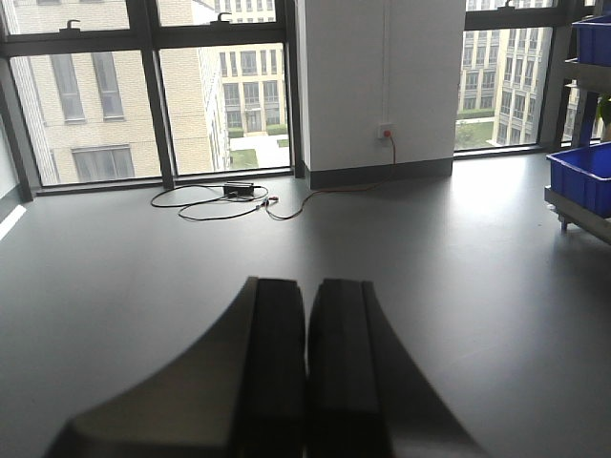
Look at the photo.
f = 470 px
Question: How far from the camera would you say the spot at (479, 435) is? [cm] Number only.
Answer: 121.1

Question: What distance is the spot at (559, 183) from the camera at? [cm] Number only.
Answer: 200.5

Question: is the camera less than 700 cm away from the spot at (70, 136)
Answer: yes

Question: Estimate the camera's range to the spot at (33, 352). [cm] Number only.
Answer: 155.0

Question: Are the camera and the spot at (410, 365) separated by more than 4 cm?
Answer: yes

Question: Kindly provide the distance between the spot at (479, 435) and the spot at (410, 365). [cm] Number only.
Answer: 133.0

